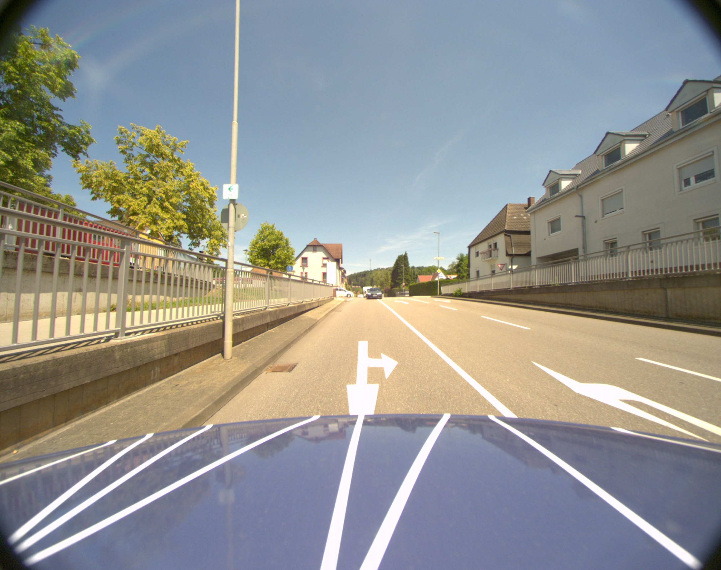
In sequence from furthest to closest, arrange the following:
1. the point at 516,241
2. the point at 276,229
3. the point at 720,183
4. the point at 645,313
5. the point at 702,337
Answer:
1. the point at 276,229
2. the point at 516,241
3. the point at 720,183
4. the point at 645,313
5. the point at 702,337

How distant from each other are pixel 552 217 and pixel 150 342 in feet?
86.9

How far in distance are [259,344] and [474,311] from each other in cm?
1159

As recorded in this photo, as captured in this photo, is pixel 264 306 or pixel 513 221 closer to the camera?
pixel 264 306

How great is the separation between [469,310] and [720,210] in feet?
37.5

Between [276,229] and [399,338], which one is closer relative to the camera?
[399,338]

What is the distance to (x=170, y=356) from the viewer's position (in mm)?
3783

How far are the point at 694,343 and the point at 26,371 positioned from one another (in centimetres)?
1216

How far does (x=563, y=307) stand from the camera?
40.2ft

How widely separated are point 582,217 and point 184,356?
2339cm

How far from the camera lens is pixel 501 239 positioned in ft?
92.1

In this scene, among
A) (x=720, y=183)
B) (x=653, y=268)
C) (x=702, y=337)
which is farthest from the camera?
(x=653, y=268)

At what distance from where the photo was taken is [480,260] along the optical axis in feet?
107

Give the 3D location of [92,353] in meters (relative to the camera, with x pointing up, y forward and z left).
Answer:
(-0.81, 3.14, 3.34)

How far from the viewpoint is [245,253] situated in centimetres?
2797

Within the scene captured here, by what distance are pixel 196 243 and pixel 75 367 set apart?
16.4 meters

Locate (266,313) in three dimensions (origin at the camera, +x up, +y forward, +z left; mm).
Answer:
(-807, 8014, 3005)

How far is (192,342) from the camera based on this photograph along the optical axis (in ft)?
14.0

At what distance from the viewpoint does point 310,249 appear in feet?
155

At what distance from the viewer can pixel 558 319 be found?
34.6 feet

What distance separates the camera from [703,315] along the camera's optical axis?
721cm

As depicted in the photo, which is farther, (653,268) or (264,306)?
(653,268)

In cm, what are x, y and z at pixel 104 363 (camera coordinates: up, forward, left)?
(-84, 283, 288)
